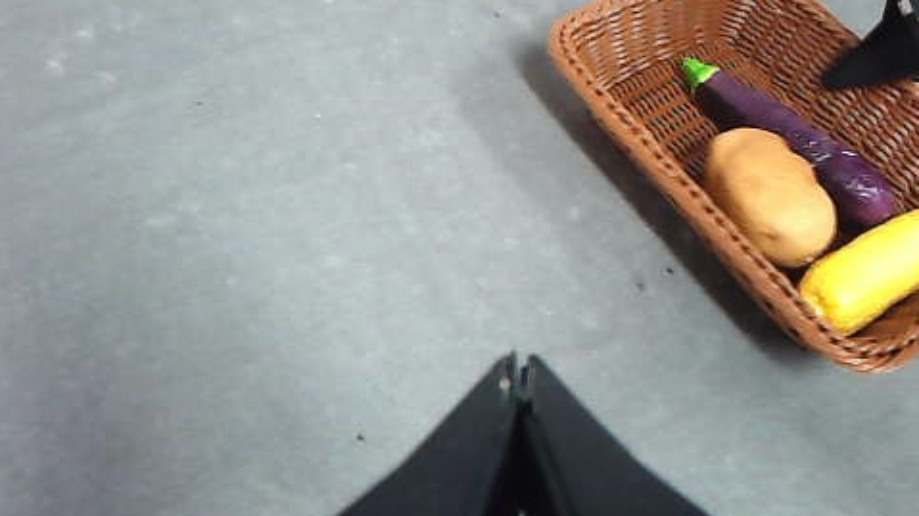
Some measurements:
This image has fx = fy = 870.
Q1. Whats the length of the potato
[centimeters] Use a full sentence.
A1. Judging from the image, the potato is about 9.8 cm long.

Q2. Is the basket or is the potato the farther one from the camera? Use a full sentence.
A2. In this photo, of the basket and the potato, the more distant one is the basket.

Q3. What depth does the camera see the yellow corn cob at, in centimeters? Use a full sentence.
A3. The yellow corn cob is at a depth of 49.5 cm.

